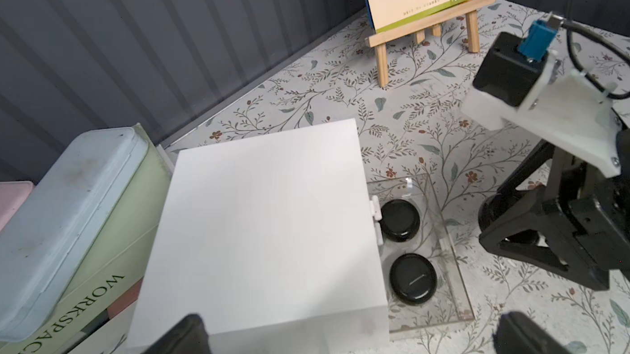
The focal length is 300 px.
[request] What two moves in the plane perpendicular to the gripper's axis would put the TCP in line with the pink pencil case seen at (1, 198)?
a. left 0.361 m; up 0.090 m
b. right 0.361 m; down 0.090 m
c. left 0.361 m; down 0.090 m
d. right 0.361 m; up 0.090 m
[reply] c
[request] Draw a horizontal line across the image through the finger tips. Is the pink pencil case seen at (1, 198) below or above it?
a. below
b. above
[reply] b
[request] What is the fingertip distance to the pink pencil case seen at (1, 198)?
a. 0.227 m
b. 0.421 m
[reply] b
